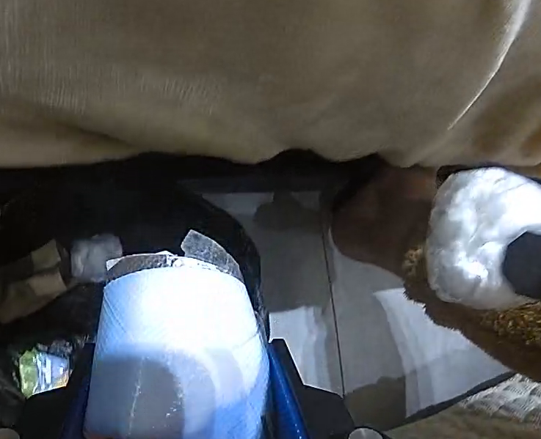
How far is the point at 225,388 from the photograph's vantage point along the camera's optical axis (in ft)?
0.298

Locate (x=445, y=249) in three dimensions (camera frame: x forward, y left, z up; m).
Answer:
(0.134, -0.055, -0.009)

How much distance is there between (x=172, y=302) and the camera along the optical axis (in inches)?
3.71

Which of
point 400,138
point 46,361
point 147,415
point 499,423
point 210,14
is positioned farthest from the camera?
point 499,423

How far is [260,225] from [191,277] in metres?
0.456

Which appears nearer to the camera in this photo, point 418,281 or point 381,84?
point 381,84

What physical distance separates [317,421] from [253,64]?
9.7cm

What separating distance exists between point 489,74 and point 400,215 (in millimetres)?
310

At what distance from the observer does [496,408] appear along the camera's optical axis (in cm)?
48.2

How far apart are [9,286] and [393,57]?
36.9 centimetres

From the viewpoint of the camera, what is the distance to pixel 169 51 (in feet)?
0.367

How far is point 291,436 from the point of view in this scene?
0.085 meters

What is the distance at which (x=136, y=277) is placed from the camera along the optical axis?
98 millimetres

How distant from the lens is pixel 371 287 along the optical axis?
629 mm

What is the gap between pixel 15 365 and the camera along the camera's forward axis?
35.9 centimetres

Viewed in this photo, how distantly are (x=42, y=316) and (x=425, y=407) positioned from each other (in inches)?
22.54

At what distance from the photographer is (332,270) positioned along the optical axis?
0.600m

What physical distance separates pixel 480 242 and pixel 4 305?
15.18 inches

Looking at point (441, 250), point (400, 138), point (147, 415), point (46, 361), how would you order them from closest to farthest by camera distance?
1. point (147, 415)
2. point (441, 250)
3. point (400, 138)
4. point (46, 361)

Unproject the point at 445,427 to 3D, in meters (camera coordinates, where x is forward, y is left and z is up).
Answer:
(0.448, -0.208, -0.227)

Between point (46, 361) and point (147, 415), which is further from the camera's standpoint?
point (46, 361)

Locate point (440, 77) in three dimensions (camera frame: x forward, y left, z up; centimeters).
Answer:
(15.1, -6.3, 5.1)

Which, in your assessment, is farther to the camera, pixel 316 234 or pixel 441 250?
pixel 316 234
